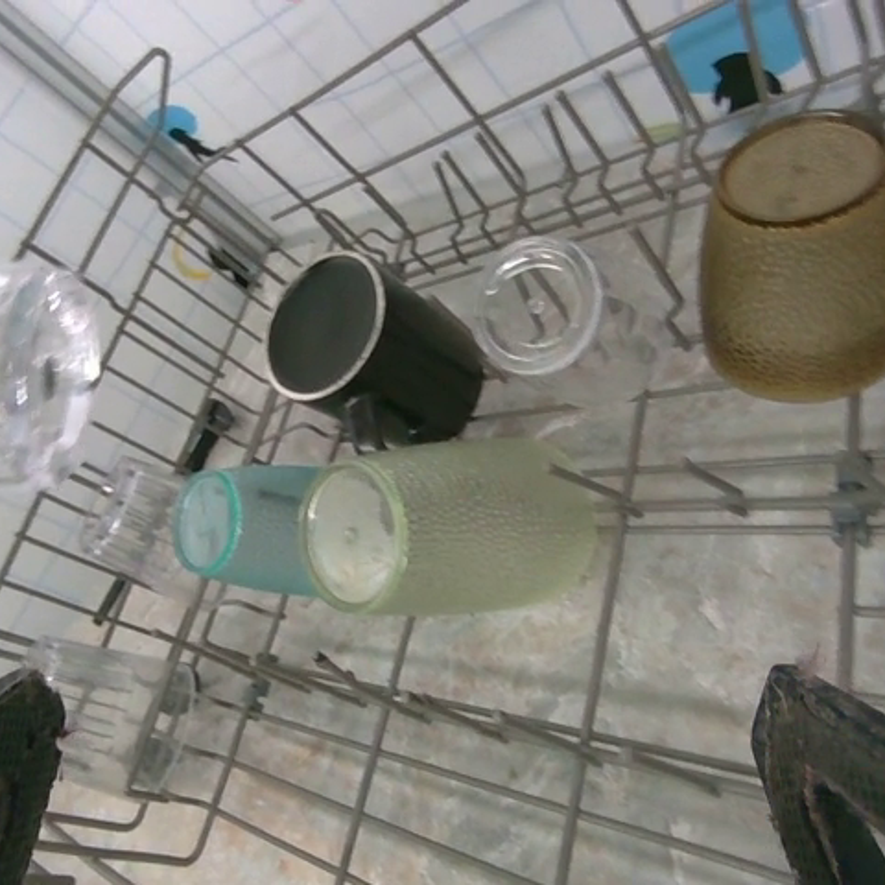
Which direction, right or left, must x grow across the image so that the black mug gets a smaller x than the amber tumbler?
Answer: Right
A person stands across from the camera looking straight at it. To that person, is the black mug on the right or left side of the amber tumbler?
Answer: Right
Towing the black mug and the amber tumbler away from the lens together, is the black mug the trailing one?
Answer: No
